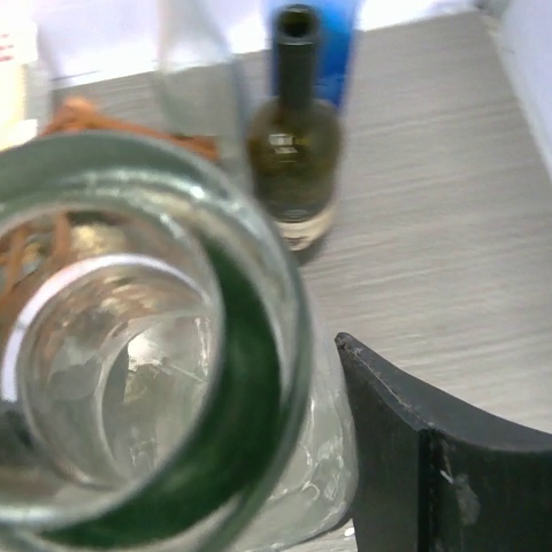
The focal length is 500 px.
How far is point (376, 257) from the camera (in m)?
0.524
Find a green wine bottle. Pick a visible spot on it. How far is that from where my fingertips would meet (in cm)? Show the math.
Where the fingertips would meet: at (221, 342), depth ≈ 14.9 cm
Green wine bottle: at (293, 129), depth ≈ 33.8 cm
Ahead = object depth − fingertip depth = 33.8 − 14.9 = 18.9 cm
Right of the fingertips ≈ 4.5 cm
Down from the fingertips ≈ -12.2 cm
Straight-line distance = √(ahead² + right² + down²) = √(18.9² + 4.5² + (-12.2)²) = 22.9 cm
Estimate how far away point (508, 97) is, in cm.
57.1
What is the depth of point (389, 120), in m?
0.575
